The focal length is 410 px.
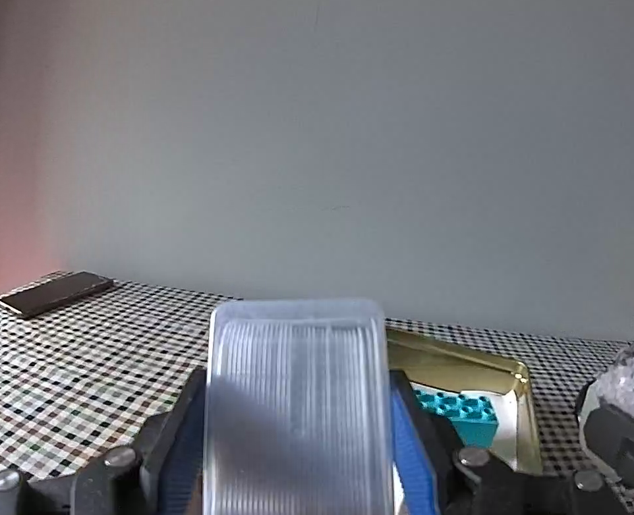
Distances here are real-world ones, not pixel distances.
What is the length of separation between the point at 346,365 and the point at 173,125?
0.50 m

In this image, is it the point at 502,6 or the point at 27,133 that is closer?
the point at 502,6

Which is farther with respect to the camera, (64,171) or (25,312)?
(64,171)

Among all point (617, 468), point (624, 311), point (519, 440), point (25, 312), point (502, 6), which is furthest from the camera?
point (624, 311)

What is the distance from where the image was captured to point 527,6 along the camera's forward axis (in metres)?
0.42

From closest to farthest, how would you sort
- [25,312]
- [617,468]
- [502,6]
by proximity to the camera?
[617,468] < [25,312] < [502,6]

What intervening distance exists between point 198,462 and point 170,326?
343 millimetres

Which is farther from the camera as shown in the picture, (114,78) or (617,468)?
(114,78)

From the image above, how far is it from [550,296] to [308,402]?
20.70 inches

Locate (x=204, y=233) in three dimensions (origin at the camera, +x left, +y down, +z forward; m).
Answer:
(0.154, -0.034, 0.538)

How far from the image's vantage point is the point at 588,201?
0.47 meters

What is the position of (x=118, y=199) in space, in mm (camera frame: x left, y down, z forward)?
(291, -88, 540)

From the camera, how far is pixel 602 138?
0.45 metres

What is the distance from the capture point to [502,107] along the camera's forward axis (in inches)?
18.23

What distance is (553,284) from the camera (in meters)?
0.50

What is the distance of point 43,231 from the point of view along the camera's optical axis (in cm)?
56.4

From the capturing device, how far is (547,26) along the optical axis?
0.43 metres

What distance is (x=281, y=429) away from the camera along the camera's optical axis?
0.325 feet

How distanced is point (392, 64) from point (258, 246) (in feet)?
0.98

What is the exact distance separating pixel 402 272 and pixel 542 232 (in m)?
0.21

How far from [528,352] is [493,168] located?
0.781 feet

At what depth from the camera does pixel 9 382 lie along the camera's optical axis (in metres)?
0.25

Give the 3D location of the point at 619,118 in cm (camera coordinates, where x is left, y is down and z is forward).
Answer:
(-44.3, -20.8, 44.1)
